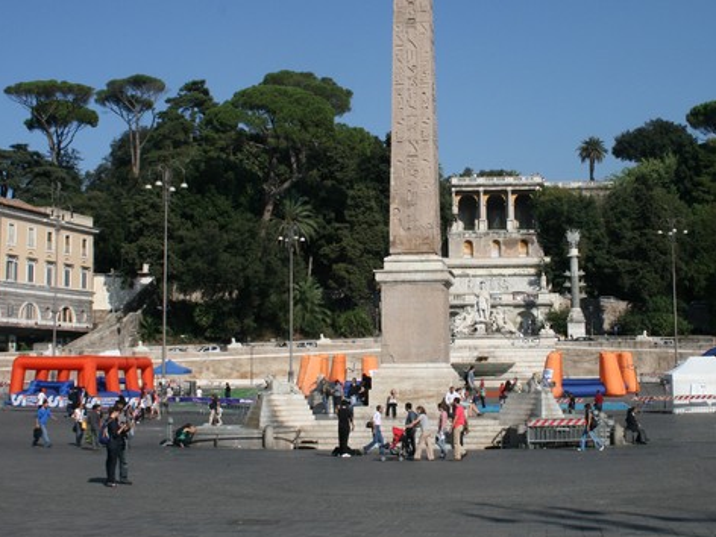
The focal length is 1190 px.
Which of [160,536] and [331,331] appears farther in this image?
[331,331]

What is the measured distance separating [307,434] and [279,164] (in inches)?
1839

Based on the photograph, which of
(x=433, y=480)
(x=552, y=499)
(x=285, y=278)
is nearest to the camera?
(x=552, y=499)

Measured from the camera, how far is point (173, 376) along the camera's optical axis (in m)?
52.2

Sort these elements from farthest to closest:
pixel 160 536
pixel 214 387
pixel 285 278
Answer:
pixel 285 278 → pixel 214 387 → pixel 160 536

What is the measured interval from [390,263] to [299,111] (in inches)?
1758

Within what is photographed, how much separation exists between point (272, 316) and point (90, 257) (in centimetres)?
1143

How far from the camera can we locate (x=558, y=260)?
7473cm

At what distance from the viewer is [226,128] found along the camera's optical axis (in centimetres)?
6743

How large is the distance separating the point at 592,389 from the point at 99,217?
123 ft

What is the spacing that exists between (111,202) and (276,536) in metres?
63.4

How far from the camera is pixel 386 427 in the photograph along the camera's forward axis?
74.3 ft

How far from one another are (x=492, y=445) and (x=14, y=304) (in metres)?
41.0

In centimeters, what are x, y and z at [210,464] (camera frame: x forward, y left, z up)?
(1853, 227, -302)

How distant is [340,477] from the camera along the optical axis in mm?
16613

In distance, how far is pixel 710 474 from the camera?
15.6 metres

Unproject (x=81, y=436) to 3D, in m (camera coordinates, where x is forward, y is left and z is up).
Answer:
(23.75, 5.42, -3.29)

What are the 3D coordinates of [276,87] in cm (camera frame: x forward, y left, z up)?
(6970, 472, 1056)

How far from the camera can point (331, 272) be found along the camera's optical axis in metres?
66.7

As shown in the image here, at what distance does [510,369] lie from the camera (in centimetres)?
4859

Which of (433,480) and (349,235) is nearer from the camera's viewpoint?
(433,480)

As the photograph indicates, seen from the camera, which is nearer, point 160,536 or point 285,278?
point 160,536

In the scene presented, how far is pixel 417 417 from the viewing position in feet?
66.7
